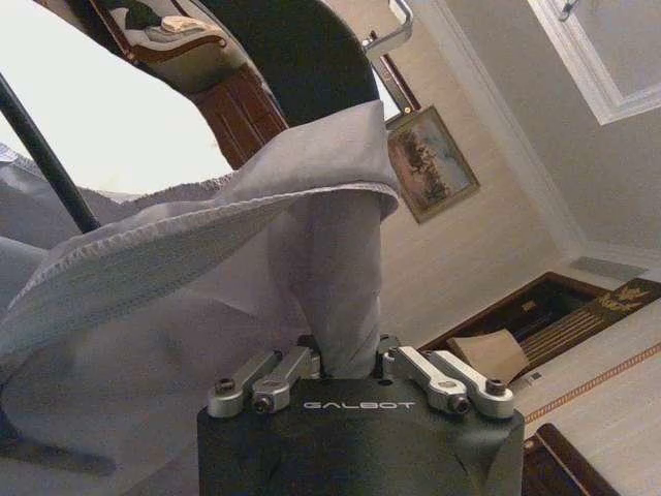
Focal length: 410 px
As far as I can tell, point column 235, row 152 is 10 feet from the camera.
From point column 560, row 367 to point column 235, row 152 it is 9 feet.
Relative to the camera, point column 86, row 22 sits at a depth of 10 feet.
